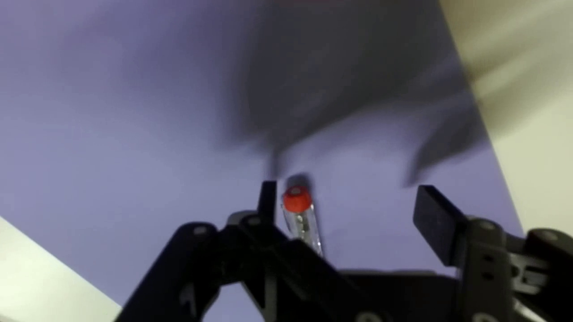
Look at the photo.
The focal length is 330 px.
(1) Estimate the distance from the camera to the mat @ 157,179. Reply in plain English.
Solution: The z-distance from the camera to the mat @ 157,179 is 183 millimetres.
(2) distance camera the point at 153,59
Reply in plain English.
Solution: Relative to the camera, the point at 153,59 sits at a depth of 151 millimetres.
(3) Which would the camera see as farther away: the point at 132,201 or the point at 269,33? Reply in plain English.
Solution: In terms of distance to the camera, between the point at 132,201 and the point at 269,33 the larger belongs to the point at 132,201.
